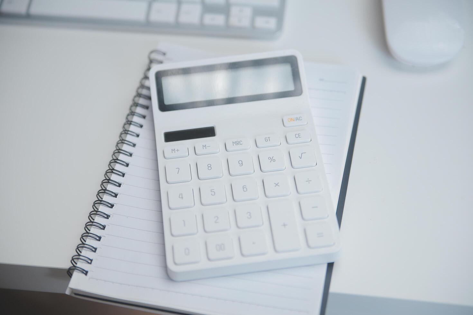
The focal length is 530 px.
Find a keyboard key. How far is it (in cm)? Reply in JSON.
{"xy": [283, 226], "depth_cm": 35.6}
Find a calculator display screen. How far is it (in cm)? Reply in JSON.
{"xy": [228, 82], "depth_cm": 40.8}
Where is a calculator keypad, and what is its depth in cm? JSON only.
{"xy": [248, 197], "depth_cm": 36.5}
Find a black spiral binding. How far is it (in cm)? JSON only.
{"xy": [112, 171], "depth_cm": 38.8}
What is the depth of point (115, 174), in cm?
39.2
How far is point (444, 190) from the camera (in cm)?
38.4
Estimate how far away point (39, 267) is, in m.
0.363
